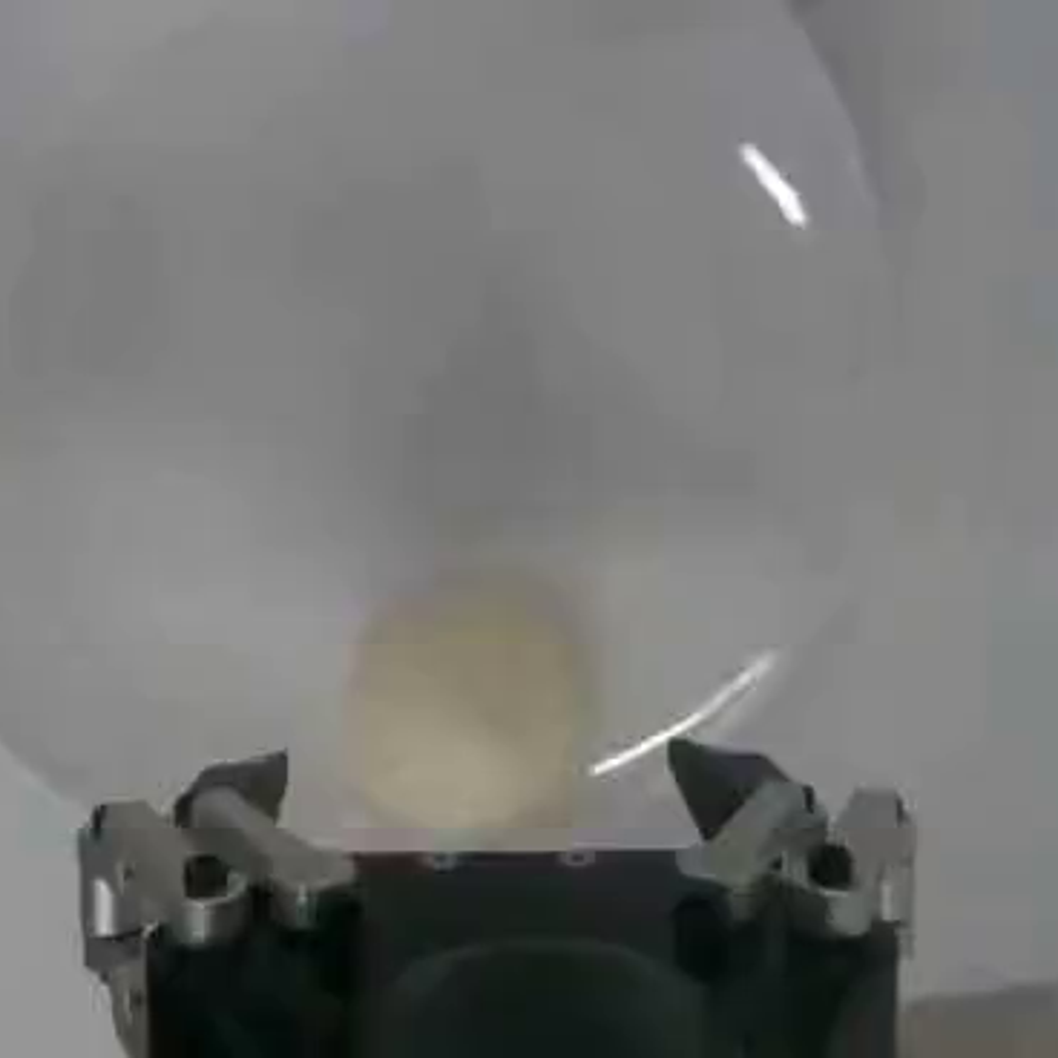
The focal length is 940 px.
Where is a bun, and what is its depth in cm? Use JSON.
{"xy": [472, 705], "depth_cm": 31.8}
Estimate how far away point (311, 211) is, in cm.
27.6
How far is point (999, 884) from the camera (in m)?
0.391
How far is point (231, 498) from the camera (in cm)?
29.0
